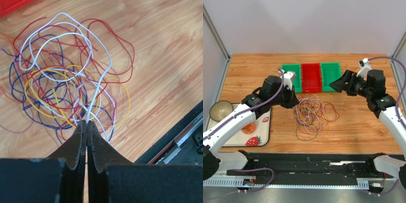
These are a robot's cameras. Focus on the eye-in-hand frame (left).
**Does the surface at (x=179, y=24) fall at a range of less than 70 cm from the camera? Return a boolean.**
true

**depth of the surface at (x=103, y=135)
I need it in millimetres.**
about 366 mm

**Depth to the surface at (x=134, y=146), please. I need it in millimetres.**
about 396 mm

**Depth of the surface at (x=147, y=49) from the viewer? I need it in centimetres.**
about 41.7 cm

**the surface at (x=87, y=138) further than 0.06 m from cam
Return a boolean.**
true

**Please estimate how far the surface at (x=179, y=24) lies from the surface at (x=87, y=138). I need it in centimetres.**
about 45.7 cm

